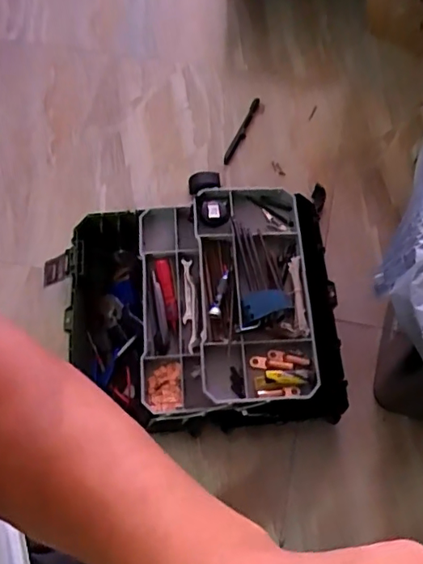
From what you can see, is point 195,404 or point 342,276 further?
point 342,276

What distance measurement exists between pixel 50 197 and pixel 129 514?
107.5 cm

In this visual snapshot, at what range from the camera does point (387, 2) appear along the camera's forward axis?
118.9cm

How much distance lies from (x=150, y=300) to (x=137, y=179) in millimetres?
364

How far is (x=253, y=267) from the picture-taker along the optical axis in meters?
0.930

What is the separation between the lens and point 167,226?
100.6cm

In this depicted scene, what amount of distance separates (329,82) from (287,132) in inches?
9.63

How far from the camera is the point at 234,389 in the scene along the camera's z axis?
33.70 inches

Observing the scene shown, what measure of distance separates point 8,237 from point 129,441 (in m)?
1.076

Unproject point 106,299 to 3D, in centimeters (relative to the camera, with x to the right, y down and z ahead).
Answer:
(-20.0, 3.4, 103.8)

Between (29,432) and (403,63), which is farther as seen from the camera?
(403,63)

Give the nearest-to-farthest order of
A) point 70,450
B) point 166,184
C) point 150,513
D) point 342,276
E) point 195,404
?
1. point 150,513
2. point 70,450
3. point 195,404
4. point 342,276
5. point 166,184

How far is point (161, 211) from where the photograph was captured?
101.4cm

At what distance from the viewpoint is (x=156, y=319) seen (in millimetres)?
969

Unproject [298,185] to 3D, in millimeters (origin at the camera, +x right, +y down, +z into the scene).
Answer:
(189, -210, 1162)

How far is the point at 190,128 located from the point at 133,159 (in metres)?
0.148

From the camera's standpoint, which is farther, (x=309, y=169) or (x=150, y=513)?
(x=309, y=169)

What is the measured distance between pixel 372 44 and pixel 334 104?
7.28 inches

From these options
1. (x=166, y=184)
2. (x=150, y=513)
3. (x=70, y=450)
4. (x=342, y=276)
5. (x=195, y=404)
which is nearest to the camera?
(x=150, y=513)

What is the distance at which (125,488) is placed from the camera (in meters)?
0.225

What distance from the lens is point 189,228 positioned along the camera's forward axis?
1.002m

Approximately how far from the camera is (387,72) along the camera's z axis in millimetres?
1275

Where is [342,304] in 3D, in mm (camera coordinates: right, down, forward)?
(262, 45, 1064)
